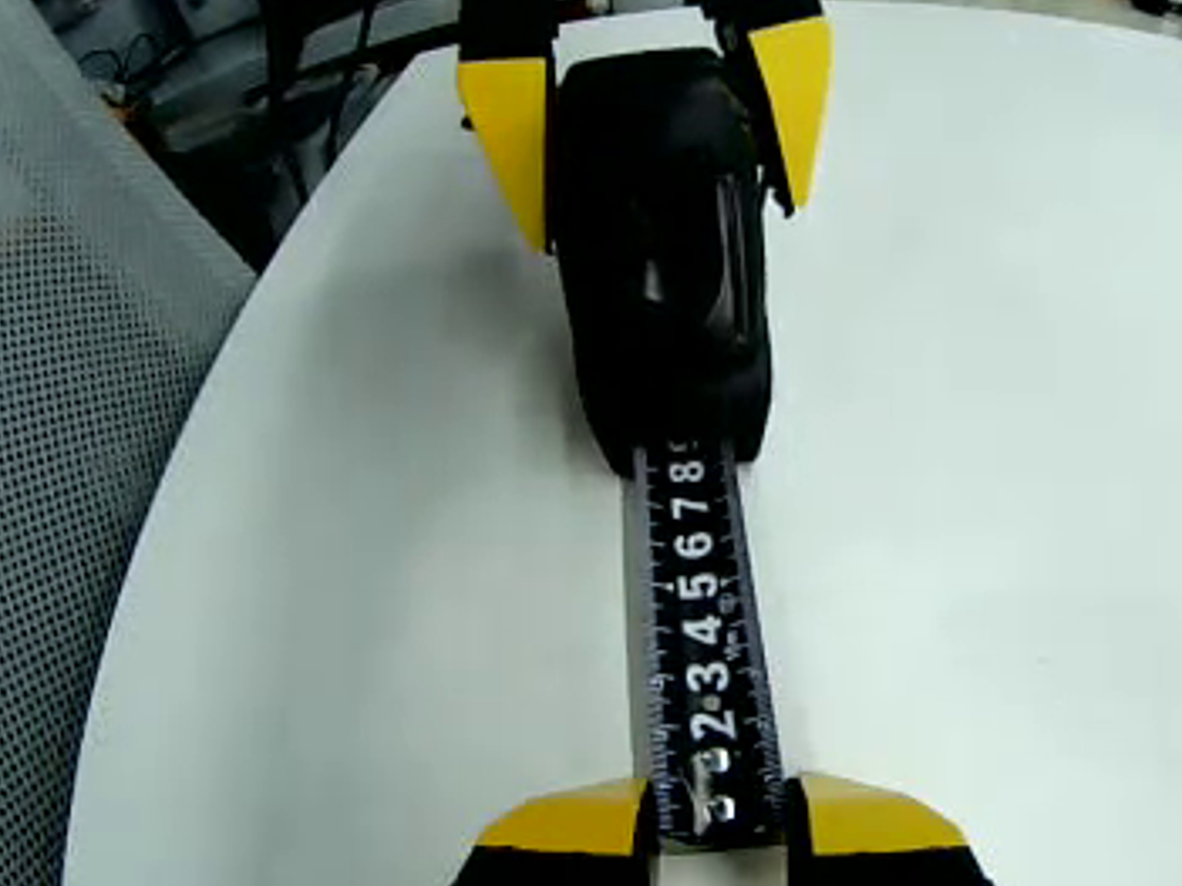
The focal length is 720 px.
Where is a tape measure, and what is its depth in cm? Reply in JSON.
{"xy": [708, 682], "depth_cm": 12.8}
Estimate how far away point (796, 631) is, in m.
0.15
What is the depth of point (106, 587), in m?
0.17
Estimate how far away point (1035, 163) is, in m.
0.27
